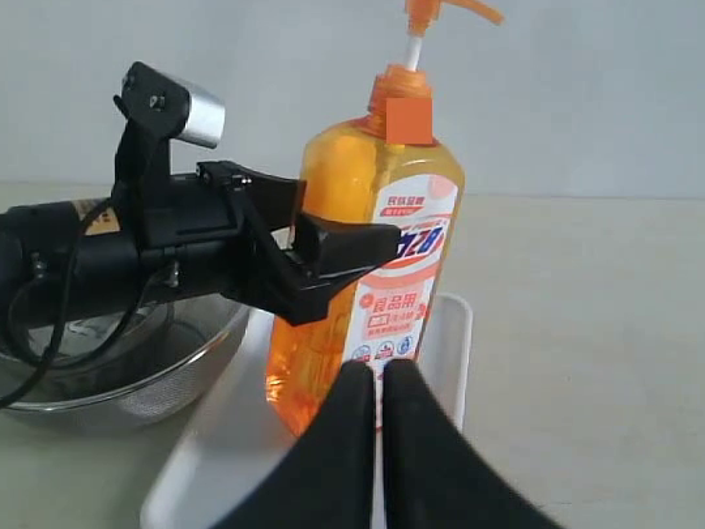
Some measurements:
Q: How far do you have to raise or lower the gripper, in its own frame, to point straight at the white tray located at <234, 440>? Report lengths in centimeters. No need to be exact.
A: Down 23 cm.
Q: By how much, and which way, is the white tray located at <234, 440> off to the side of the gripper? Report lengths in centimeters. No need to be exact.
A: Left 10 cm.
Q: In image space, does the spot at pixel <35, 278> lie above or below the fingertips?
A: Above.
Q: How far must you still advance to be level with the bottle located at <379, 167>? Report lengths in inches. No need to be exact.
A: Around 8 in.
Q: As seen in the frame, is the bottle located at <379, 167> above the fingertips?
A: Yes.
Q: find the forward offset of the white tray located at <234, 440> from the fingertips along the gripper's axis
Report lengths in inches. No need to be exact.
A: Around 11 in.
